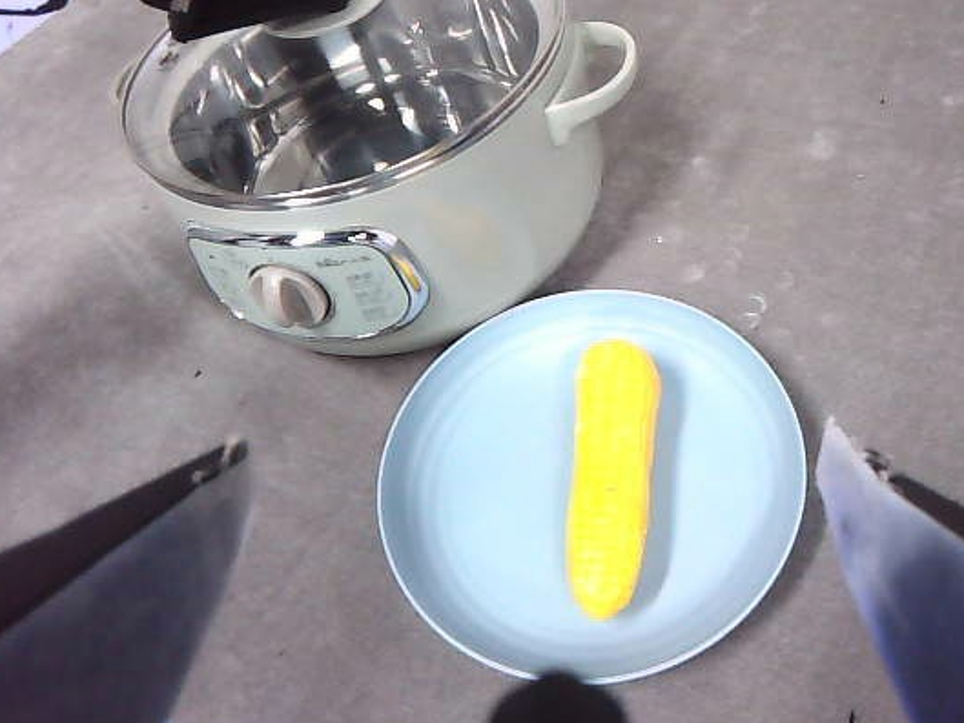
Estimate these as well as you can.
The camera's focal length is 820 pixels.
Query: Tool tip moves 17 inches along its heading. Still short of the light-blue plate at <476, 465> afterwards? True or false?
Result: false
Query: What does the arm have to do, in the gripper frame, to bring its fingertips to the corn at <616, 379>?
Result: 1.4 inches to the right; 4.0 inches down; 9.2 inches forward
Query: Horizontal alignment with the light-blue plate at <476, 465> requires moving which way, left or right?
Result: left
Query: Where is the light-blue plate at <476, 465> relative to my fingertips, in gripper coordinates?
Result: 1.3 inches to the left; 6.0 inches down; 9.4 inches forward
